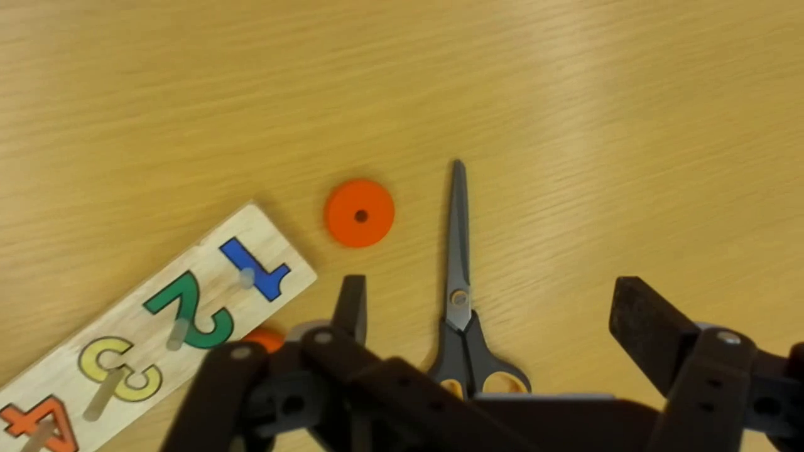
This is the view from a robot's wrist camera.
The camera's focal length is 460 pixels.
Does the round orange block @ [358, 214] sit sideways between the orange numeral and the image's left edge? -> no
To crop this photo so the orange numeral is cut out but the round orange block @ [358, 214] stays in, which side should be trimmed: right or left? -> left
